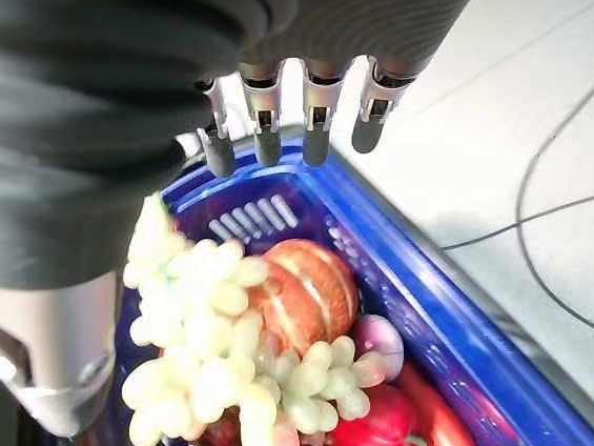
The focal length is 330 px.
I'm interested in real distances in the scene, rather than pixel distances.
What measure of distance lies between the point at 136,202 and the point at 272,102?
9.7 cm

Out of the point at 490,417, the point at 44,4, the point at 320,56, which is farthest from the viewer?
the point at 490,417

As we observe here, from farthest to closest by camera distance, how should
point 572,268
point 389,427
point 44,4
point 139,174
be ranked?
point 572,268
point 389,427
point 139,174
point 44,4

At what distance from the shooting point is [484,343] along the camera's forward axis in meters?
0.206

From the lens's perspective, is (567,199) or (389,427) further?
(567,199)

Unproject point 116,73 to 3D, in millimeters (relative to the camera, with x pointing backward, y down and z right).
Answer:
(-45, -20, -24)

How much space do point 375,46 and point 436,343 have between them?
0.693 ft

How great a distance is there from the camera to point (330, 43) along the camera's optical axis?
0.082 m

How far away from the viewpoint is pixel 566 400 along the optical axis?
0.183 meters

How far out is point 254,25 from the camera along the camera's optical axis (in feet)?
0.210

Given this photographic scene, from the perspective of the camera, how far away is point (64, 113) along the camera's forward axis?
0.042m

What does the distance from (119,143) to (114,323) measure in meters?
0.040

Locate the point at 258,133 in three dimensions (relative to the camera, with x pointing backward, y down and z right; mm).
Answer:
(-159, -42, -19)

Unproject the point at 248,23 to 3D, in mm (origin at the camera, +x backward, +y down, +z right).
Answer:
(-62, -36, -9)

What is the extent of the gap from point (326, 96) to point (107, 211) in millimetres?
114

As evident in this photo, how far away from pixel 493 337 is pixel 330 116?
16.5 centimetres

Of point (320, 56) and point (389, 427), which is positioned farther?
point (389, 427)

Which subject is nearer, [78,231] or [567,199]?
[78,231]

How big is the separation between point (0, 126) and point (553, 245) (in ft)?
2.300

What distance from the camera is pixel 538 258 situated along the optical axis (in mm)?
564

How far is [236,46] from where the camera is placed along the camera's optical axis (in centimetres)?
6.3

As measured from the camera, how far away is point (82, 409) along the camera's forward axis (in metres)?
0.071

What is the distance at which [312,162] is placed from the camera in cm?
19.0
